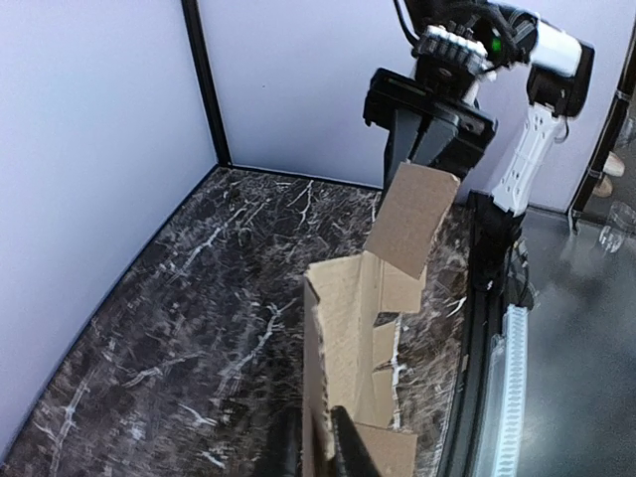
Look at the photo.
nearer the camera, pixel (576, 81) or pixel (58, 153) - Pixel (576, 81)
nearer the camera, pixel (447, 323) or pixel (392, 168) - Pixel (392, 168)
nearer the camera, pixel (237, 256) or pixel (180, 432) - Pixel (180, 432)
camera-to-pixel (352, 155) distance - 34.7 in
distance pixel (447, 323) to pixel (237, 256) - 17.5 in
